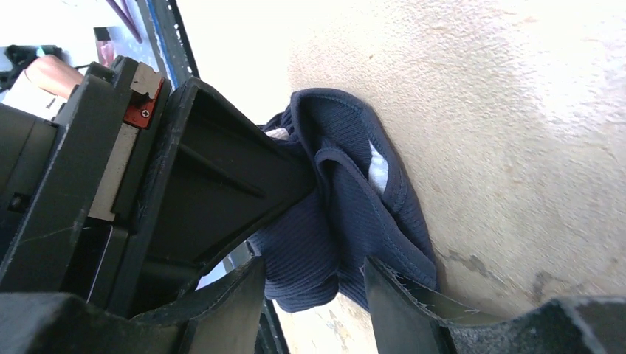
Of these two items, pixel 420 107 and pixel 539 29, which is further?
pixel 420 107

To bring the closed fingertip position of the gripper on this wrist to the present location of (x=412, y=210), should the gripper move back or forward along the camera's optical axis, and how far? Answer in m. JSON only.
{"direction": "back", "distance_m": 0.026}

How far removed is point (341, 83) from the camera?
0.136 meters

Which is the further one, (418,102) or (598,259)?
(418,102)

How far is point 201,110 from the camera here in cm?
11.2

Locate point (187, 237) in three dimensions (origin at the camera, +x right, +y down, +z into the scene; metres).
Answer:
(-0.045, 0.019, 0.109)

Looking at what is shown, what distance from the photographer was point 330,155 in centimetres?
13.8

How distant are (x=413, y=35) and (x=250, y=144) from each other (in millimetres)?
72

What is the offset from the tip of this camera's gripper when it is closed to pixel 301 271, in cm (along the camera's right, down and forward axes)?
(-0.6, 0.6, 0.2)

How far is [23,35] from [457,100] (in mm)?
2825

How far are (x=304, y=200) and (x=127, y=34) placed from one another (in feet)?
1.751

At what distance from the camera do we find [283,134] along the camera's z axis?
158 mm

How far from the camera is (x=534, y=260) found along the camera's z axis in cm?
9.1

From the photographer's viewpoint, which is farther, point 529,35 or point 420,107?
point 420,107

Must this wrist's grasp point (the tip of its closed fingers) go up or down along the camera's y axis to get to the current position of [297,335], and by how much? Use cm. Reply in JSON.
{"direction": "down", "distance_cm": 10.3}

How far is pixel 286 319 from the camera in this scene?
0.303 metres

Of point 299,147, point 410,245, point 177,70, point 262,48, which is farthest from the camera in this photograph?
point 177,70

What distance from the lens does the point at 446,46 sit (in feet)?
0.305

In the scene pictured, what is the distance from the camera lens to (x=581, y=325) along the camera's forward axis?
32 mm

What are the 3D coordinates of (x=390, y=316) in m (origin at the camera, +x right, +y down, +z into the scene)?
(0.021, 0.039, 0.092)

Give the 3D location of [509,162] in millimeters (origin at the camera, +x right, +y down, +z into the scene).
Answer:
(53, -5, 88)

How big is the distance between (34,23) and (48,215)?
2.783 meters

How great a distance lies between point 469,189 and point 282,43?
0.117 meters

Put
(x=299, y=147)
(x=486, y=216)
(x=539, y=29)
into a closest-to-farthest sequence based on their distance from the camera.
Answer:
(x=539, y=29)
(x=486, y=216)
(x=299, y=147)

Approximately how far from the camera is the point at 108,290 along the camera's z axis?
0.265 ft

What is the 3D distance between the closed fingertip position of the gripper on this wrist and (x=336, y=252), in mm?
16

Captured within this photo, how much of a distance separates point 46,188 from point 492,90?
11.3cm
